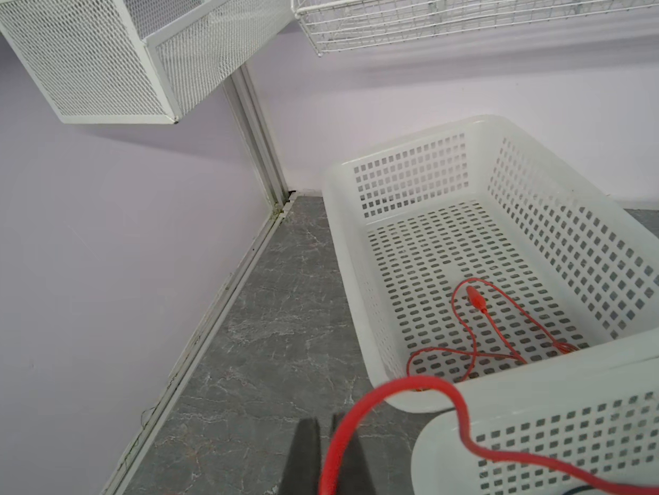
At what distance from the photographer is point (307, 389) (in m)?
0.408

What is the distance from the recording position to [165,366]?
50.4 cm

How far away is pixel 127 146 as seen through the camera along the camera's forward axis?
422 millimetres

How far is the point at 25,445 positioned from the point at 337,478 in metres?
0.436

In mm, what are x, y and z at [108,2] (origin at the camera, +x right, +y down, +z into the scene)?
(-147, -151, 228)

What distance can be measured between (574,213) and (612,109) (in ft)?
0.555

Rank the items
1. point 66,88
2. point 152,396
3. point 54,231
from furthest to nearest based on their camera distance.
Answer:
point 152,396
point 54,231
point 66,88

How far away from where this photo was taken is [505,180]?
491 mm

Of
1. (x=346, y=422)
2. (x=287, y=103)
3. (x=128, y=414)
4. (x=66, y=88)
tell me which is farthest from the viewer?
(x=287, y=103)

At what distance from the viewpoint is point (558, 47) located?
42.7cm

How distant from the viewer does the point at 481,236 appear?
0.491m

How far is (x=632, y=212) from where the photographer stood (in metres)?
0.473

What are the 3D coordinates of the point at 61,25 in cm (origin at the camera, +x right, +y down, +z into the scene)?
(-19.7, -15.2, 25.1)

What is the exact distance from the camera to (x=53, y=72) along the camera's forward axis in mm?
284

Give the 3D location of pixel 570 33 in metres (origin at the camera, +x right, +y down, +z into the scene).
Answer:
(0.276, -0.230, 0.414)

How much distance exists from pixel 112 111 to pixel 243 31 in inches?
5.49

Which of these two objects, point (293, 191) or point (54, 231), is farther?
point (293, 191)

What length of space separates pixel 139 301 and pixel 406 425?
349 millimetres

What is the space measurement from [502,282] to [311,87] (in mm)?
379

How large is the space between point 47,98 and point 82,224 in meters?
0.127

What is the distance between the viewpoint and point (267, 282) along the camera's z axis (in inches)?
21.07

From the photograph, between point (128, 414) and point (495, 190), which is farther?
point (495, 190)

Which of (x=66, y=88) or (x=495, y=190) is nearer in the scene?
(x=66, y=88)
